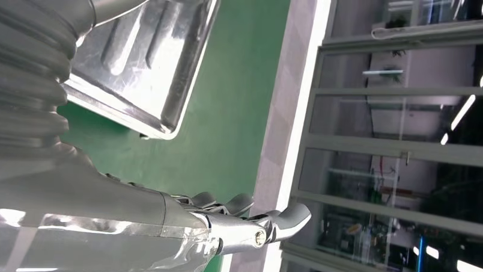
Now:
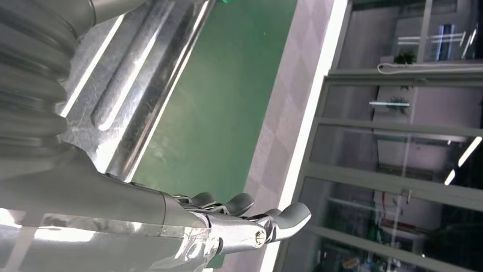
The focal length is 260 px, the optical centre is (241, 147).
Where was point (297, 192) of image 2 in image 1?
[298, 164]
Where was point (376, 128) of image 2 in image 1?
[371, 95]
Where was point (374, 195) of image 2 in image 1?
[371, 164]
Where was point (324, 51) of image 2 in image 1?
[317, 21]
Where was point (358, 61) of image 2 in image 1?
[351, 29]
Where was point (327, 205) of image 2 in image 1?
[328, 175]
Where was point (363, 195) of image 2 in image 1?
[361, 164]
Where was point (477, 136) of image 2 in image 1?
[471, 94]
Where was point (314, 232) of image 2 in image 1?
[317, 200]
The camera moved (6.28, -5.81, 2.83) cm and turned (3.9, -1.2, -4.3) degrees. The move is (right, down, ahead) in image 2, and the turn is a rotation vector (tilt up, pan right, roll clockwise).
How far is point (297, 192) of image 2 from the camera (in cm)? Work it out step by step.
Same point in image 1: (298, 164)
Lens distortion: small
Without the rotation = (298, 164) rotated by (-3.9, 1.2, 4.3) degrees = (302, 186)
Disparity in y = 186 − 192 = -6 px, too small to triangulate
Depth by eye ≈ 276.9 cm
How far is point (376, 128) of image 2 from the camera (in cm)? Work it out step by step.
Same point in image 1: (371, 95)
Lens distortion: small
Without the rotation = (371, 95) rotated by (-3.9, 1.2, 4.3) degrees = (379, 123)
Disparity in y = 123 − 128 = -5 px, too small to triangulate
Depth by eye ≈ 270.4 cm
